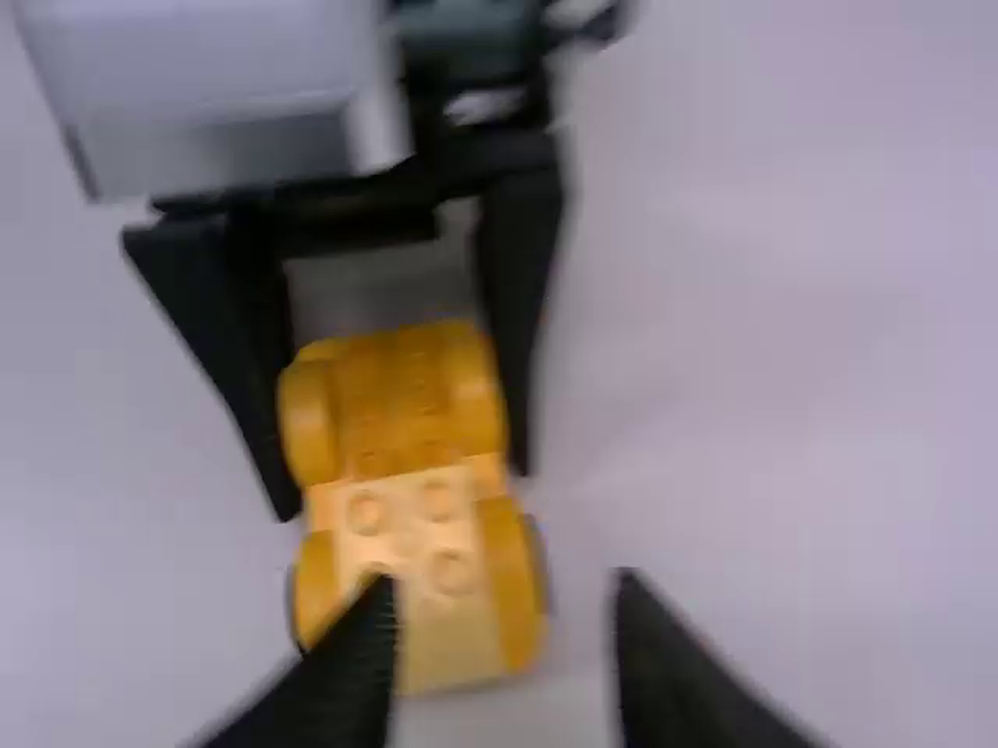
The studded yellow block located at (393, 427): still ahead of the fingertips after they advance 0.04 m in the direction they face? yes
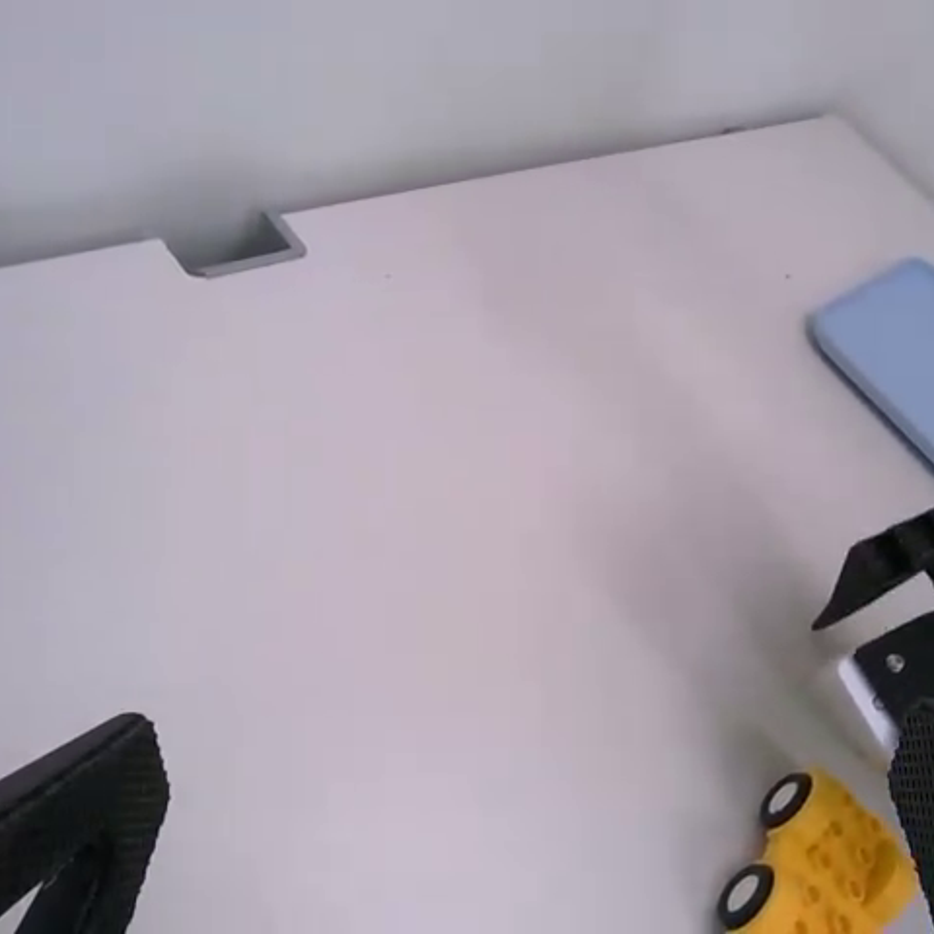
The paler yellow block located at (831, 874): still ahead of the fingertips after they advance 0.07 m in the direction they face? yes
